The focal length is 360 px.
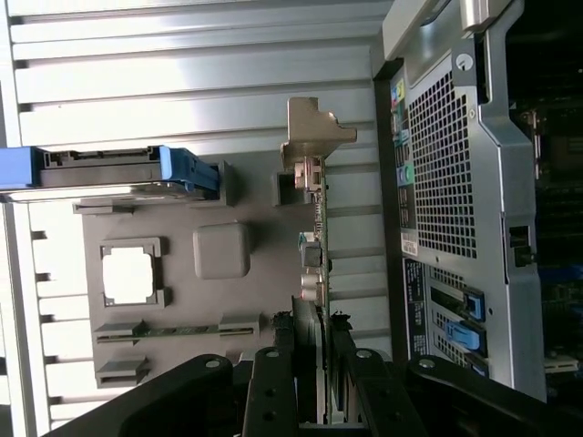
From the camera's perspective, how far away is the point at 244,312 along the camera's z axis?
333mm

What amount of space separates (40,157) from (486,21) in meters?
0.234

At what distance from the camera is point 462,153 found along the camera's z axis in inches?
8.13

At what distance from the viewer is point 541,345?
174 millimetres

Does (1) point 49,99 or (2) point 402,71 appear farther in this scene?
(1) point 49,99

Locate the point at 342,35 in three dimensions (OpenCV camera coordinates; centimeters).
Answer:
(4.8, -17.5, 33.2)

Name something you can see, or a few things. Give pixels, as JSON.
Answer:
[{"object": "gpu", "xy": [312, 238]}]

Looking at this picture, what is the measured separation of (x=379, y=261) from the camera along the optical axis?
13.41 inches

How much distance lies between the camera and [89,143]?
0.335 metres

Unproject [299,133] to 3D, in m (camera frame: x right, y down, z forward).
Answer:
(0.003, -0.031, 0.126)

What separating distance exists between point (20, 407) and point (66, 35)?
357 millimetres

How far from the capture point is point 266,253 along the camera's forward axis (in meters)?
0.332

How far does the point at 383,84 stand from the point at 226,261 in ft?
0.733

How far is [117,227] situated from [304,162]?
0.245m

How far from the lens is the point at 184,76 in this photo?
0.333 meters

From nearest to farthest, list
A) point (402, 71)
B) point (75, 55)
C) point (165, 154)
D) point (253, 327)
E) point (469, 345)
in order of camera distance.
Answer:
point (165, 154) < point (469, 345) < point (402, 71) < point (253, 327) < point (75, 55)

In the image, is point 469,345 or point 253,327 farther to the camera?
point 253,327

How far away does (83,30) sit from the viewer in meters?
0.332
